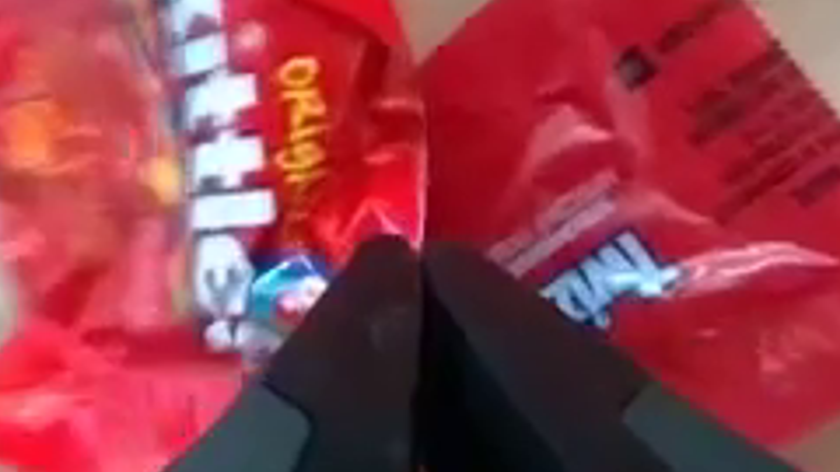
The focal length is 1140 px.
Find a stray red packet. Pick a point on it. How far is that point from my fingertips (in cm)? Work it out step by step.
Where the fingertips would meet: at (429, 283), depth ≈ 10.9 cm
Stray red packet: at (659, 176), depth ≈ 12.0 cm
Forward = object depth − fingertip depth = 12.0 − 10.9 = 1.1 cm
Right of the fingertips ≈ 2.5 cm
Down from the fingertips ≈ -0.9 cm
Distance = √(forward² + right² + down²) = √(1.1² + 2.5² + (-0.9)²) = 2.9 cm
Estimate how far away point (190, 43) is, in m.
0.127
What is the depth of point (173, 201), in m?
0.132
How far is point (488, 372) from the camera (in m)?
0.077
